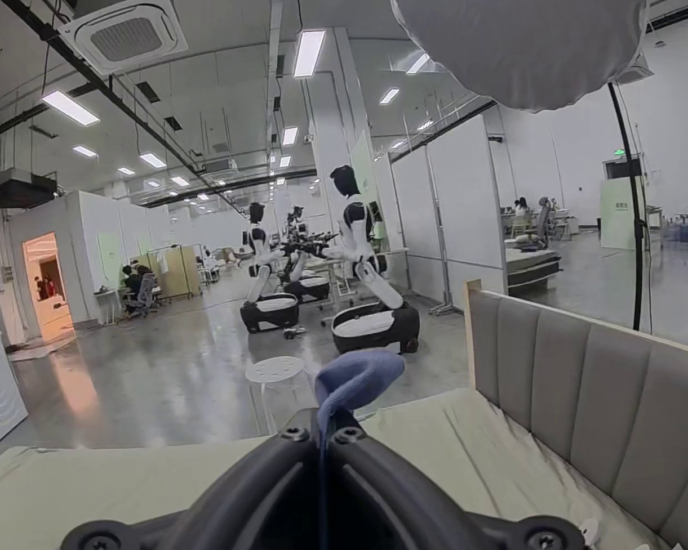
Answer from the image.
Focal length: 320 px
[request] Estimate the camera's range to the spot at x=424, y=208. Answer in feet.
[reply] about 11.6 feet
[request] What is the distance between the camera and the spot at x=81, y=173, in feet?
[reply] about 22.2 feet
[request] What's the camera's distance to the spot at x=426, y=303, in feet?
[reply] about 12.8 feet
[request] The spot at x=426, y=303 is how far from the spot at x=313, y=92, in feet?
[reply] about 15.3 feet
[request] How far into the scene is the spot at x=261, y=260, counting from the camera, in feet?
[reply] about 12.3 feet
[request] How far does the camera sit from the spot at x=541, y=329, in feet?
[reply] about 2.2 feet
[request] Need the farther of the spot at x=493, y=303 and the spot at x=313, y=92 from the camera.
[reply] the spot at x=313, y=92
